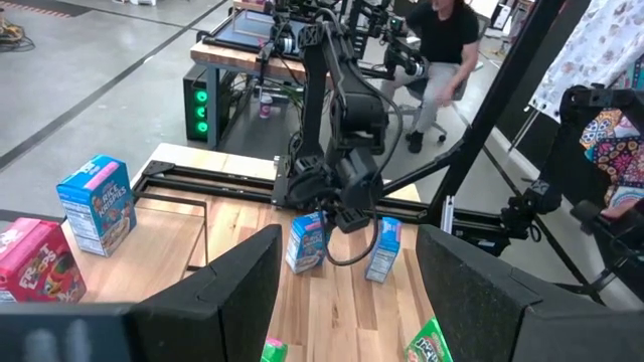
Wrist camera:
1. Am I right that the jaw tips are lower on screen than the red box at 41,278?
No.
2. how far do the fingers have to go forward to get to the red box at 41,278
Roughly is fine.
Approx. 183 millimetres.
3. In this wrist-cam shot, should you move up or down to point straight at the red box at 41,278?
Down.
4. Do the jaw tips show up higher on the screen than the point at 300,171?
No.
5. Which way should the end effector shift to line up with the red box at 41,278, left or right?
Left.
